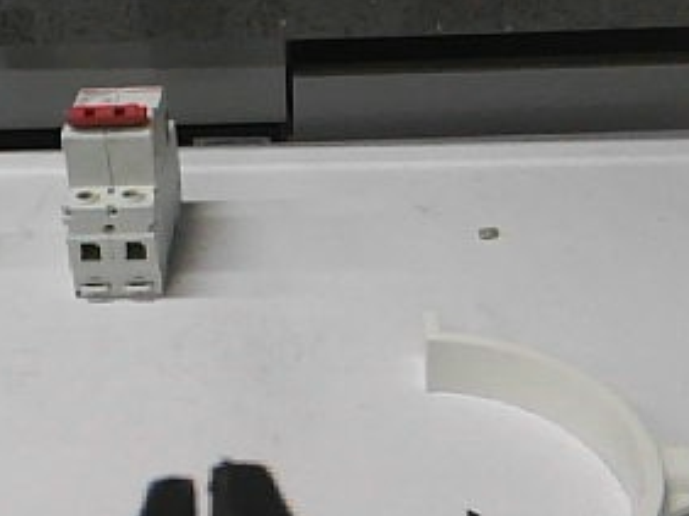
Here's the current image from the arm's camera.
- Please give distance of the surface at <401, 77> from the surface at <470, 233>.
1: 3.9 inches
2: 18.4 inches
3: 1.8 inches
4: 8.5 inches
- 1
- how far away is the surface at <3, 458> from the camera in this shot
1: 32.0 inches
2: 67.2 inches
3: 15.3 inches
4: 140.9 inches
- 3
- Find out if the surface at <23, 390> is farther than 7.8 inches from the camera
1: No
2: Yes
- 2
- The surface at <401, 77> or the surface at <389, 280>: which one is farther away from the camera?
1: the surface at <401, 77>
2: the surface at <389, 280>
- 1
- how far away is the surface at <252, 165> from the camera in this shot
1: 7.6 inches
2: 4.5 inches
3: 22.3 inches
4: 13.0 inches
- 3
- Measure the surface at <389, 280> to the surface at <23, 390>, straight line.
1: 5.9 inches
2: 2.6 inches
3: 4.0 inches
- 1
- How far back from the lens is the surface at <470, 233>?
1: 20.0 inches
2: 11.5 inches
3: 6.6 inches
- 1
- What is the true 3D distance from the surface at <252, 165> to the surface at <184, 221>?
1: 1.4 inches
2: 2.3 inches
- 2
